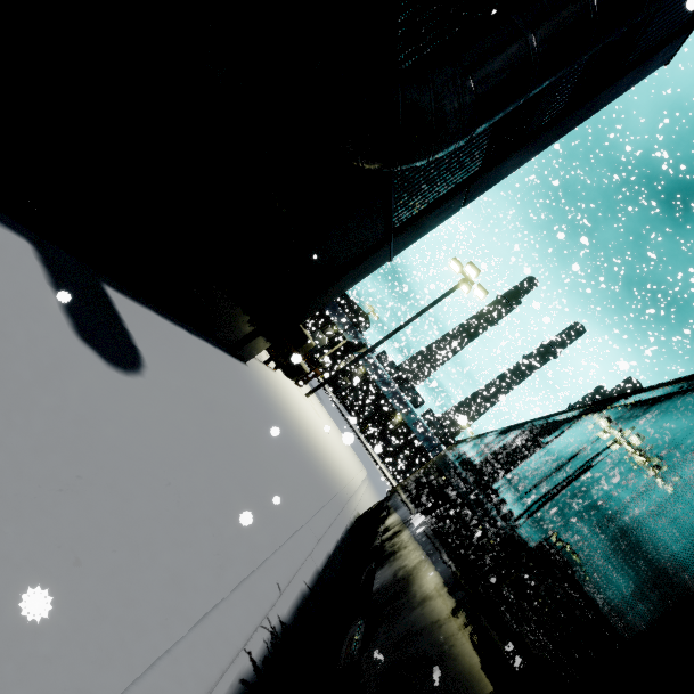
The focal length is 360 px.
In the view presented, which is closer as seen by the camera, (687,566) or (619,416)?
(687,566)

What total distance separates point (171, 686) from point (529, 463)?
302 centimetres

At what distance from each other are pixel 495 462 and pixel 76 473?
4.11 metres

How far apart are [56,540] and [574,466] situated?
10.4 ft

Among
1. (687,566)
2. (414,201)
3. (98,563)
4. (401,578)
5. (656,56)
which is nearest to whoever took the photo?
(687,566)

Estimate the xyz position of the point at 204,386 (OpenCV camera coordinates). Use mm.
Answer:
(-2280, 634, 5773)

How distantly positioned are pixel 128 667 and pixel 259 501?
9.52 feet

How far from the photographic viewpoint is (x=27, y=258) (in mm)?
3607

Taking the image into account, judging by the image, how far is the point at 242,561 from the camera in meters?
3.54

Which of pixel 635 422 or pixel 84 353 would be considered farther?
pixel 84 353

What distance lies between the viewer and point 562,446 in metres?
3.04

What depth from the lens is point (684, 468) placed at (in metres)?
1.52

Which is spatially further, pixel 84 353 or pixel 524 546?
pixel 84 353

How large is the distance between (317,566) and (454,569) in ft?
14.1

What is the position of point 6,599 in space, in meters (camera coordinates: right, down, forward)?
(-1.56, 1.16, 1.64)

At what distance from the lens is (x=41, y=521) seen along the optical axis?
6.62 feet

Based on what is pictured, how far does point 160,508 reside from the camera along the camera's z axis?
9.74 ft

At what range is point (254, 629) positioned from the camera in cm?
301

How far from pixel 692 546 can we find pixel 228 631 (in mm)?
2941

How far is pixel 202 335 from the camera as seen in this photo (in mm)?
7689

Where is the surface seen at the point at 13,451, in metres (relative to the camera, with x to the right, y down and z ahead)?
(-2.00, 0.63, 2.14)

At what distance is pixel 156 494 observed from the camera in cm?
305

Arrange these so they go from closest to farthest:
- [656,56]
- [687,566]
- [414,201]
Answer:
[687,566], [414,201], [656,56]
